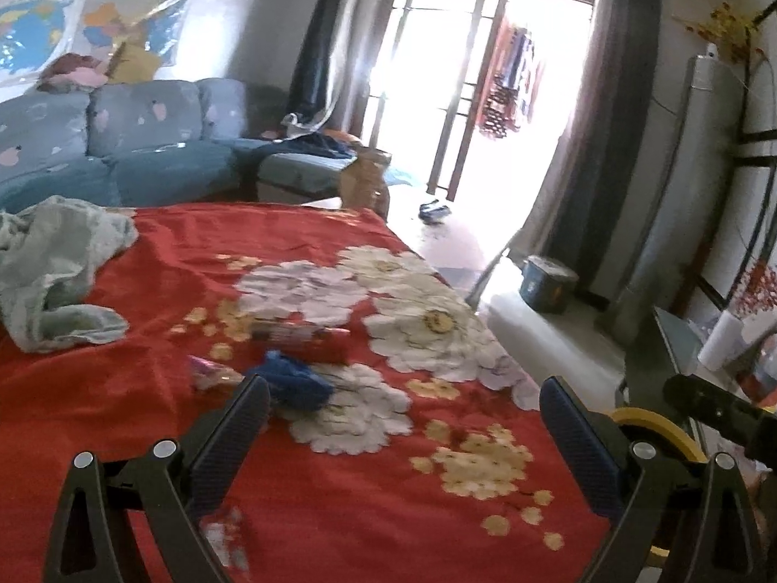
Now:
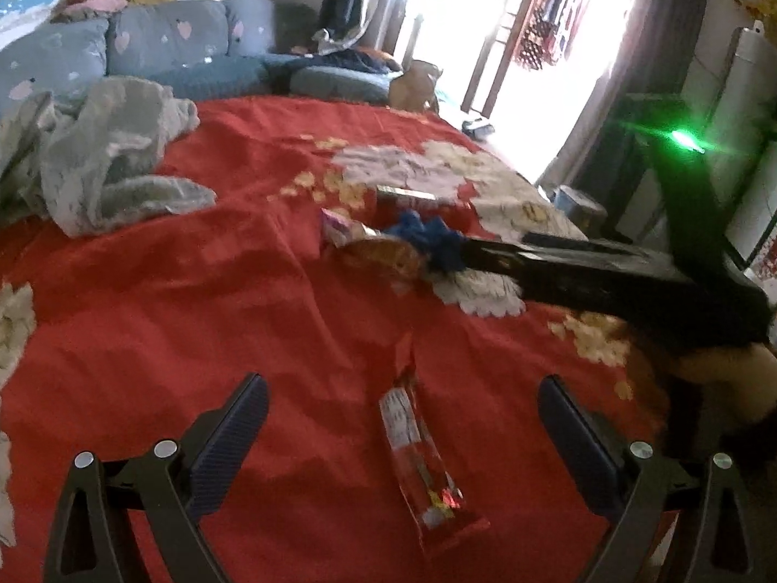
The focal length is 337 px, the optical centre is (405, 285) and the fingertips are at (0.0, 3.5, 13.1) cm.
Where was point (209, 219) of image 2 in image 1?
[114, 354]
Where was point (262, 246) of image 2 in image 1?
[144, 387]
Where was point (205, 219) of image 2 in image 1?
[111, 354]
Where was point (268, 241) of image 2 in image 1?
[149, 382]
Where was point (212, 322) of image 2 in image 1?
[107, 446]
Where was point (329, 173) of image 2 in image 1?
[223, 304]
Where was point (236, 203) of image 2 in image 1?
[138, 338]
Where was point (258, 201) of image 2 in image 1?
[157, 336]
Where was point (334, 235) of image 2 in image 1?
[200, 379]
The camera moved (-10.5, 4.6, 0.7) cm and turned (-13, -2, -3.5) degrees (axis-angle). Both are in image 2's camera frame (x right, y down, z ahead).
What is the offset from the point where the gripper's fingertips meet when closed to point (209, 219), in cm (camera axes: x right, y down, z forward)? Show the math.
Same point in image 1: (114, 354)
Lens distortion: too large to triangulate
Estimated depth ≈ 21.9 cm
Right of the camera ≈ -14.7 cm
Down from the camera ≈ -5.0 cm
Offset = (right, down, depth) - fingertips = (-14.7, -5.0, 21.9) - (0.0, 3.5, 13.1) = (-14.7, -8.5, 8.8) cm
Is that point where the fingertips would close? no
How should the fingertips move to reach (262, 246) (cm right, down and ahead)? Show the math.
Same point in image 1: (144, 387)
Lens distortion: too large to triangulate
Estimated depth ≈ 20.6 cm
Right of the camera ≈ -9.4 cm
Down from the camera ≈ -2.6 cm
Offset = (right, down, depth) - fingertips = (-9.4, -2.6, 20.6) - (0.0, 3.5, 13.1) = (-9.4, -6.1, 7.5) cm
Is that point where the fingertips would close? no
